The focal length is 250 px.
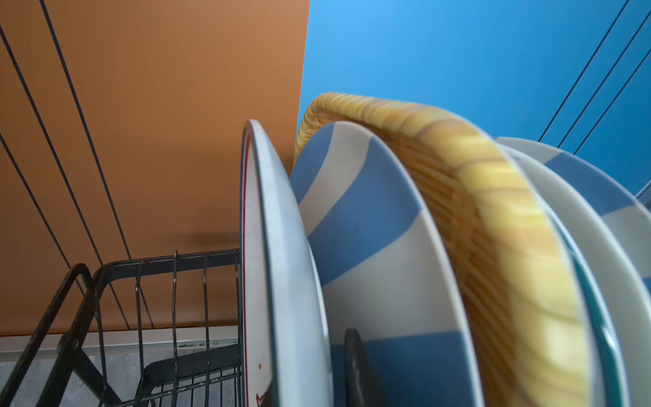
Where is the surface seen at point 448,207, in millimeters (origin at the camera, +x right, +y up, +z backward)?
(37, -1, -77)

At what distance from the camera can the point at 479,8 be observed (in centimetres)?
24.0

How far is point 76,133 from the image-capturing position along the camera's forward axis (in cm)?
24.7

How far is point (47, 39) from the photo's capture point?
8.06 inches

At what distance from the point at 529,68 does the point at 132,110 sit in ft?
1.37

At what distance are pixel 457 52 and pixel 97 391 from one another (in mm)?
424

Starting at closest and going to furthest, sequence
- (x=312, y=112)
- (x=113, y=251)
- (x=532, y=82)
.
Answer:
(x=312, y=112)
(x=532, y=82)
(x=113, y=251)

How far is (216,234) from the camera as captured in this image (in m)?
0.34

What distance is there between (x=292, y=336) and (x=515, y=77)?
1.165ft

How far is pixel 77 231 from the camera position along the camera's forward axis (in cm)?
30.7

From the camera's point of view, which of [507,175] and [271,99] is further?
[271,99]

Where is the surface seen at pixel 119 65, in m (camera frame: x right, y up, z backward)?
(-0.181, 0.114, -0.222)

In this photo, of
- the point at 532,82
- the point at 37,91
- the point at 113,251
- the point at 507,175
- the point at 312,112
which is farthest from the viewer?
the point at 113,251

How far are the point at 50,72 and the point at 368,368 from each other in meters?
0.33

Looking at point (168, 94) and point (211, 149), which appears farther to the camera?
point (211, 149)

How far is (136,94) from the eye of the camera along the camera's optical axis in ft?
0.78

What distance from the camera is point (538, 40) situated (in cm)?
26.5

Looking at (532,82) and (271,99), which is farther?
(532,82)

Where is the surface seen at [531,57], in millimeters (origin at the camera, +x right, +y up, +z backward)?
(224, 149, -273)

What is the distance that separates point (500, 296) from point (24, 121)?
37.8 centimetres

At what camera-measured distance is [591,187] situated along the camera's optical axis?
119 millimetres

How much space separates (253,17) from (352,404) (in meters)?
0.26

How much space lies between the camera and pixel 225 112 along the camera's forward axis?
25.7 centimetres
